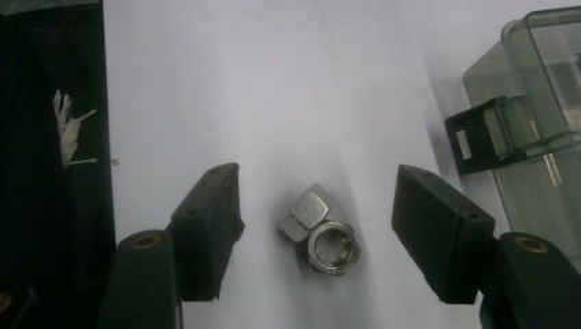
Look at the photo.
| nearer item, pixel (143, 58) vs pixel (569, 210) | pixel (569, 210) |
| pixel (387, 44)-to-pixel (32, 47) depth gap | 8cm |
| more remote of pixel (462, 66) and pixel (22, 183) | pixel (22, 183) |
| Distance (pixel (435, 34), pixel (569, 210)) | 10cm |
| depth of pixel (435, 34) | 15cm |
